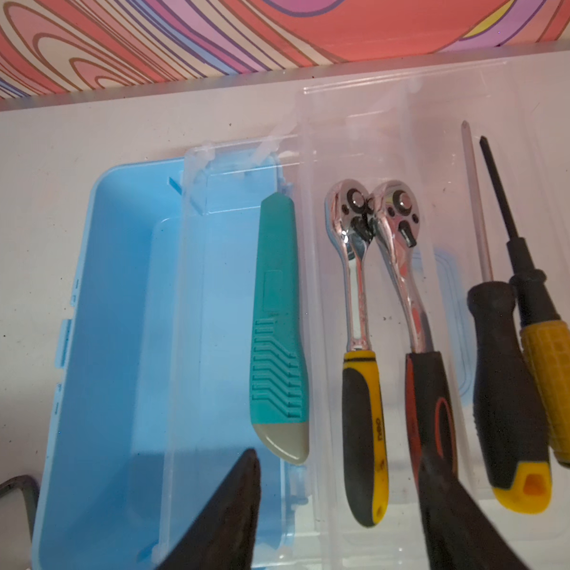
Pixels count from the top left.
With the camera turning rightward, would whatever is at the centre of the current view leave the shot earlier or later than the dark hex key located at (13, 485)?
Later
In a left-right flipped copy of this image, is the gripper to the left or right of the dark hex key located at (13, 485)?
Left
